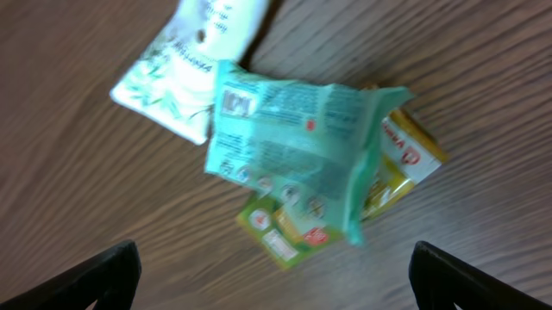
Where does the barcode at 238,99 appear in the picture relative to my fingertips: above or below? Above
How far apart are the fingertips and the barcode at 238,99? About 0.114 meters
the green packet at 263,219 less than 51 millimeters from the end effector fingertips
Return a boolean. False
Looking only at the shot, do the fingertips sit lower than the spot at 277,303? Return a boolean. False
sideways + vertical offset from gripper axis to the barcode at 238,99 Left: 0.023 meters / up: 0.028 meters
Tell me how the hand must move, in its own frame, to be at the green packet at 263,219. Left: 0.007 meters / down: 0.050 meters / forward: 0.084 meters
